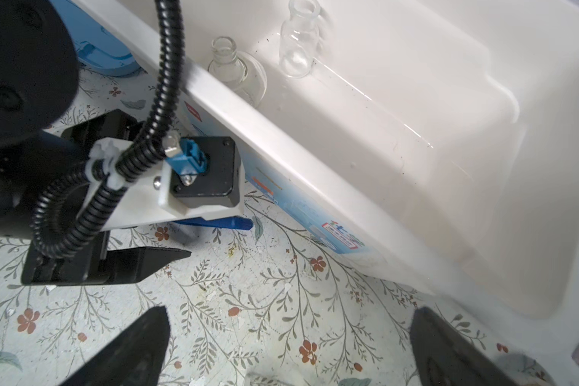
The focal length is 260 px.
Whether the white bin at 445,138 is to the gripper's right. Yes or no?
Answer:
yes
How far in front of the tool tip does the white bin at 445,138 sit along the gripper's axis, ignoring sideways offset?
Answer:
approximately 23.1 centimetres
